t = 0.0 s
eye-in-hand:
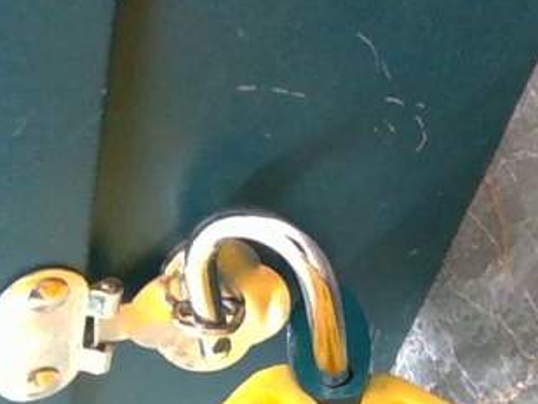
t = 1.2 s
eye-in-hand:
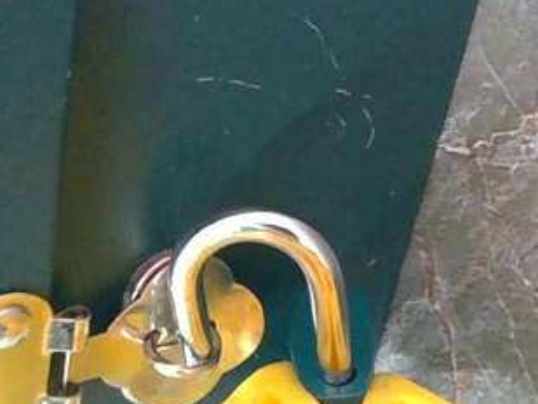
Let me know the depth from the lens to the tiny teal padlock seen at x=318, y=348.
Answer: 3.5 inches
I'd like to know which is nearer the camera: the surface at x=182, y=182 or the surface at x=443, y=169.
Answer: The surface at x=182, y=182
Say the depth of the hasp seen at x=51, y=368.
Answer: 3.2 inches
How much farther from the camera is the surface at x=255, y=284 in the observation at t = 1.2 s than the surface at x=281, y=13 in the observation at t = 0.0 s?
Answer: 0.9 inches
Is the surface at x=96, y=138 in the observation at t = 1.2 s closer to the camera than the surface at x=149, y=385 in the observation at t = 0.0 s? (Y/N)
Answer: Y
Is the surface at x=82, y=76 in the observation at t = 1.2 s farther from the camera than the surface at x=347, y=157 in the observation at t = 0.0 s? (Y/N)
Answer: N
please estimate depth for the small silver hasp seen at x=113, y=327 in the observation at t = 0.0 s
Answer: 3.5 inches
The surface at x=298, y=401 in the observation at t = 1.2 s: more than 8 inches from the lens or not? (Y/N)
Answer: N
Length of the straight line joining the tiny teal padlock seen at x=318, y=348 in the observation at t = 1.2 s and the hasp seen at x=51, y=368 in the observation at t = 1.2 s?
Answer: 1.2 inches
